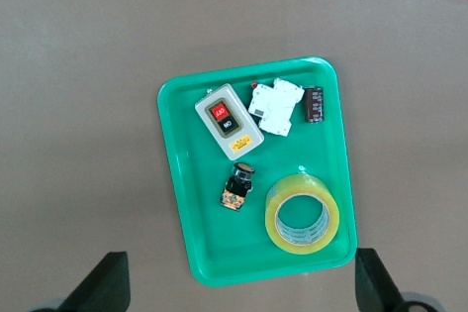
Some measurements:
Operator: Left/right offset of the tape at pixel (302,184) with respect to the end effector, in cm? A rough figure will do.
Robot: right: 6
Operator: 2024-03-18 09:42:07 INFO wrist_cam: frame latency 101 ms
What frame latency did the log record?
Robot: 101 ms
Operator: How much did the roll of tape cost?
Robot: I can't tell its price from the photo.
Operator: Would a 20 cm advance of the TCP along its approach vector fall short of the tape at pixel (302,184)? Answer yes or no.
Robot: Yes.
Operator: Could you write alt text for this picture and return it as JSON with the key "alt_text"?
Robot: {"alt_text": "Overhead view of a green tray holding a roll of tape, a switch box and a few small parts, with dark gripper fingers at the bottom edge."}
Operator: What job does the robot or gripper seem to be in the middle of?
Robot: Possibly picking or sorting small items
